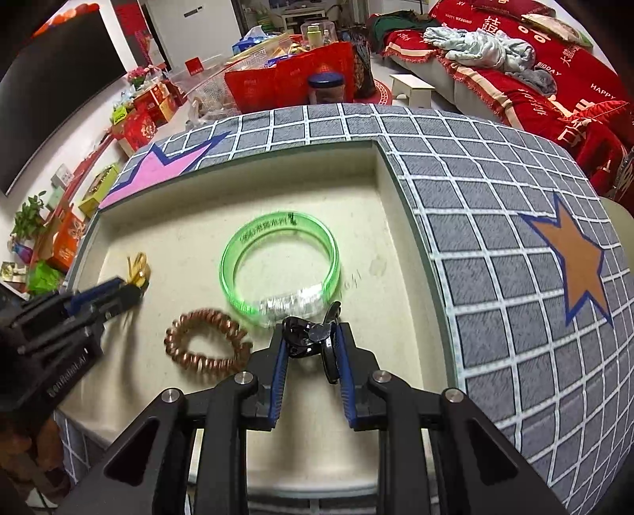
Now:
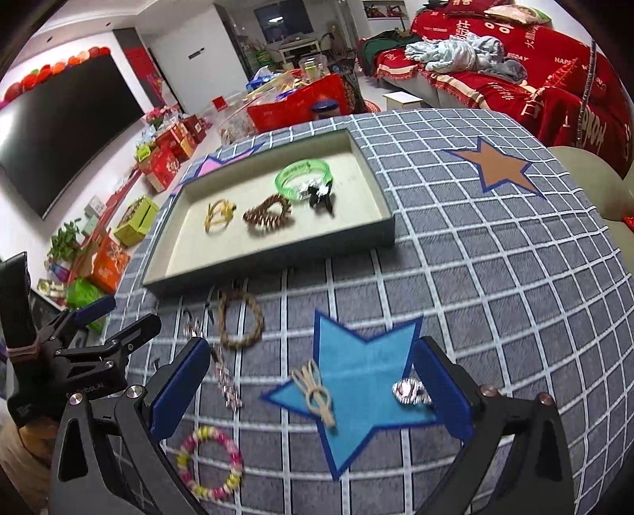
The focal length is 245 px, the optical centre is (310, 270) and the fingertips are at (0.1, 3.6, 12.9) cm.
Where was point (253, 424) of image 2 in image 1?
out of view
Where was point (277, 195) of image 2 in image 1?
[217, 313]
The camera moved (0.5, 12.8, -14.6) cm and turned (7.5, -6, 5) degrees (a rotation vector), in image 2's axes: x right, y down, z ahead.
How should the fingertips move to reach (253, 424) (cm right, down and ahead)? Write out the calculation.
Match in image 1: out of view, so can't triangulate
Depth ≈ 16.0 cm
Right of the camera ≈ -4.5 cm
Down from the camera ≈ 12.0 cm
Offset = (right, down, depth) - fingertips = (-4.5, 12.0, 16.0) - (0.1, 3.6, 12.9) = (-4.6, 8.4, 3.1) cm
Would the fingertips close on that exact spot? no
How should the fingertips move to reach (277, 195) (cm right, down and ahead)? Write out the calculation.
Match in image 1: (217, 313)
Lens distortion: small
Corrected for the turn = (217, 313) rotated by (-7.5, 6, -5) degrees = (248, 352)
Shift in y = 352 - 195 = 157 px
Pixels from centre = 352 - 270 = 82 px
Depth = (focal length · move down - pixels from centre · move ahead) / shift = (245 · 12.8 - 82 · (-14.6)) / 157 = (3136 - (-1197.2)) / 157 = 4333.2 / 157 = 27.6 cm
Right of the camera ≈ -3.9 cm
Down from the camera ≈ -8.9 cm
Offset = (right, down, depth) - fingertips = (-3.9, -8.9, 27.6) - (0.1, 3.6, 12.9) = (-4.0, -12.5, 14.7) cm
Would the fingertips close on that exact spot? no
